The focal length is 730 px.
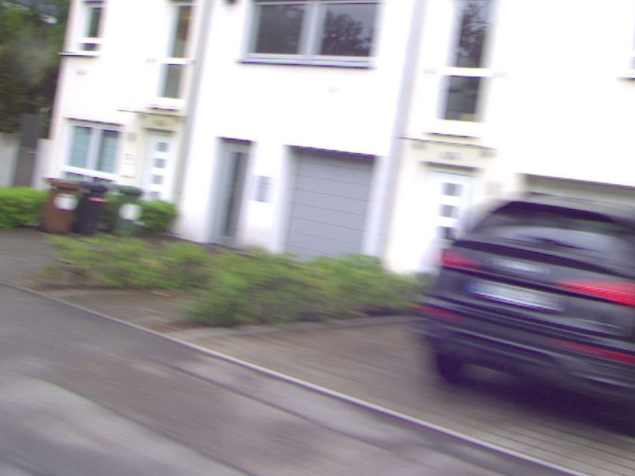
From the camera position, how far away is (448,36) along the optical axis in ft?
39.8

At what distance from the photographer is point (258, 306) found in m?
7.72

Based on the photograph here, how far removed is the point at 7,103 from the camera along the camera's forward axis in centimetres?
2035

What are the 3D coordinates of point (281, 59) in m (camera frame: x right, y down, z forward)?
(-0.70, -3.39, 14.49)

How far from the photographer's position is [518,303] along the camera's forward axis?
16.0 feet

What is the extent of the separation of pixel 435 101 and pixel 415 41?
106 cm

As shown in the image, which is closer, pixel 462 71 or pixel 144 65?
pixel 462 71

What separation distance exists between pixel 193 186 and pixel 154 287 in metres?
7.41

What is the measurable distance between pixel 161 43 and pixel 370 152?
20.8 feet

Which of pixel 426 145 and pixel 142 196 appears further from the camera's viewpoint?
pixel 142 196

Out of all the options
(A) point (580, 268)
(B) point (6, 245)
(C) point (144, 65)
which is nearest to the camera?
(A) point (580, 268)

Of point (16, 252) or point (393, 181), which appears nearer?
point (16, 252)

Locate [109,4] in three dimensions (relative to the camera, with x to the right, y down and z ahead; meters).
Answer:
(-4.91, -5.37, 17.77)

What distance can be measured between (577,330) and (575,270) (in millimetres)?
376

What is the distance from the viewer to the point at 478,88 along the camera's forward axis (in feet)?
40.7

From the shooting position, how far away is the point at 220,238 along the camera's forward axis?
1529cm

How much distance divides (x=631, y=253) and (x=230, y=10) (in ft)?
39.9

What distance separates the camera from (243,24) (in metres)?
15.0

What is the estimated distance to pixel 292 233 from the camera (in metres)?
14.4

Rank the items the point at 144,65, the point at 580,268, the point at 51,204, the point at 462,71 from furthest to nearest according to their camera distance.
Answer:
1. the point at 144,65
2. the point at 51,204
3. the point at 462,71
4. the point at 580,268

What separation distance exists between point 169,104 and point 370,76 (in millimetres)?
5388

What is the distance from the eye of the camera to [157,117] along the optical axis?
16.5 metres

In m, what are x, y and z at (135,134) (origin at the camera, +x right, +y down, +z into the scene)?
(-4.05, -2.24, 16.93)
